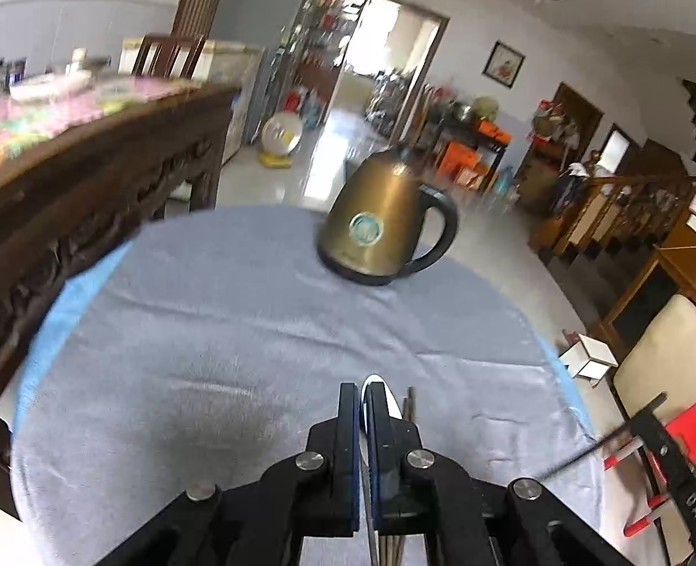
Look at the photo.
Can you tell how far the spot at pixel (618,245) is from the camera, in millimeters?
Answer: 2747 millimeters
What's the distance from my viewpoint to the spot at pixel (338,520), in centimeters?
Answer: 6.3 centimeters
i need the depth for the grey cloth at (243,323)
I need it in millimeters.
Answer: 427 millimeters
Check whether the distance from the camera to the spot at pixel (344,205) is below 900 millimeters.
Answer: yes
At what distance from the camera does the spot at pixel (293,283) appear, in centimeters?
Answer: 52.4 centimeters
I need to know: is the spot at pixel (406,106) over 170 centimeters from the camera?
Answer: yes
